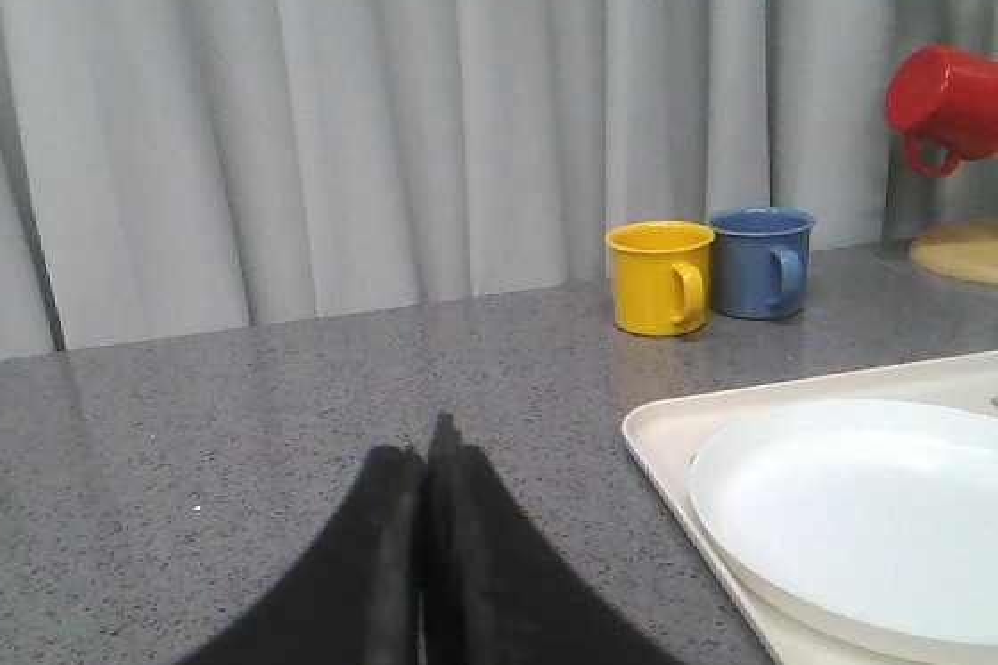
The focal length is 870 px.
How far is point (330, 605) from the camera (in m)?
0.077
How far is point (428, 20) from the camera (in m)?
0.704
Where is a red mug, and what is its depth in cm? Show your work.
Location: (940, 104)
Endpoints: (941, 45), (941, 175)
Apparent span = 175 - 45 = 130 px
Actual span: about 10.2 cm
Depth = focal length * actual span / apparent span = 870 * 10.2 / 130 = 68.3 cm
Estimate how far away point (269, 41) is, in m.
0.692
